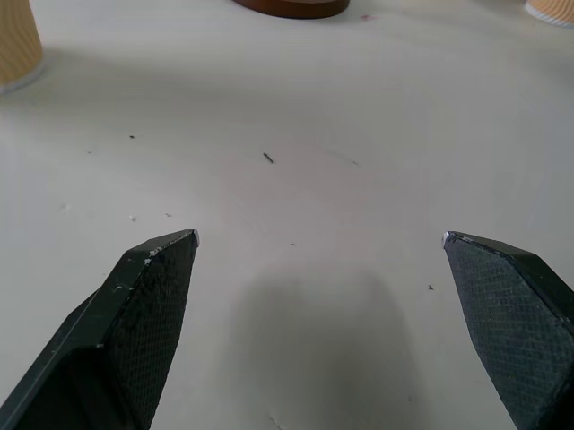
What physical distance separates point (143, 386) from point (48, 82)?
0.164 metres

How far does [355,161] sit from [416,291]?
64 millimetres

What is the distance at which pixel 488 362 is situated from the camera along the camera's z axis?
81mm

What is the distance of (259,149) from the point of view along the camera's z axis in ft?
0.511

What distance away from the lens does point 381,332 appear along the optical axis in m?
0.110

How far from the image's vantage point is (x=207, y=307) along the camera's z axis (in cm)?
10.6

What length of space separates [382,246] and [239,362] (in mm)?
65

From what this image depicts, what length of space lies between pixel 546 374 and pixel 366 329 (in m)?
0.053

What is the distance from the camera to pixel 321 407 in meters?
0.096

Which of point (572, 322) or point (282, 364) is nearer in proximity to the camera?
point (572, 322)

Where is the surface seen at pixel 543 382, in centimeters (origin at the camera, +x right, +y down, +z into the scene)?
(4.6, 3.0, 6.3)

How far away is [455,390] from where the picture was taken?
9.8 centimetres

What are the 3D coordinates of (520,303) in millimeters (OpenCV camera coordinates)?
(46, 17, 69)

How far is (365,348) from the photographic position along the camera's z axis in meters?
0.106

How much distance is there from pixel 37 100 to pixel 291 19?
164 millimetres

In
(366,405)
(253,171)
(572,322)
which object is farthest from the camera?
(253,171)

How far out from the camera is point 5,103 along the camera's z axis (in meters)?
0.155

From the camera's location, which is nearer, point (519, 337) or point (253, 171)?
point (519, 337)

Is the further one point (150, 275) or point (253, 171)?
point (253, 171)

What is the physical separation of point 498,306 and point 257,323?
0.064 metres

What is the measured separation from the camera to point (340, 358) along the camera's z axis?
0.104 metres

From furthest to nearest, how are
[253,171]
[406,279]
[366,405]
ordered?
[253,171] → [406,279] → [366,405]

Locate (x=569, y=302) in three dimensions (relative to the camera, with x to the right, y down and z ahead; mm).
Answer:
(51, 16, 63)
